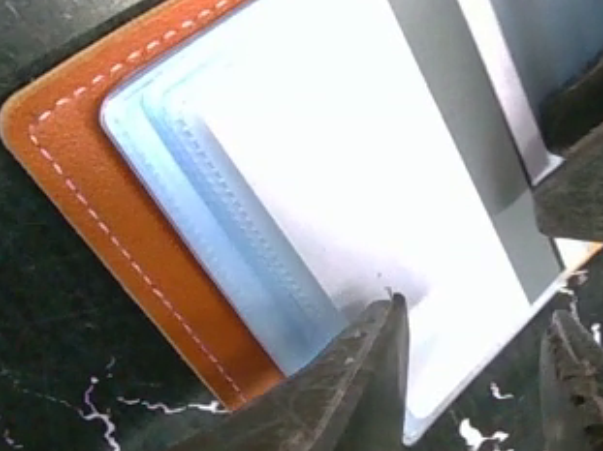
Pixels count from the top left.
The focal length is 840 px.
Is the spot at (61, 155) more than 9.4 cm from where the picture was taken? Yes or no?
yes
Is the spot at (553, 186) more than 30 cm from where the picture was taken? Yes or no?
no
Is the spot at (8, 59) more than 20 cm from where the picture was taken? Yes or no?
no
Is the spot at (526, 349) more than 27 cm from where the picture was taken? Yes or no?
no
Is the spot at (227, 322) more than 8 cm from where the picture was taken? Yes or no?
yes
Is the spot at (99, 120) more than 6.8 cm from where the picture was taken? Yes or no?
yes
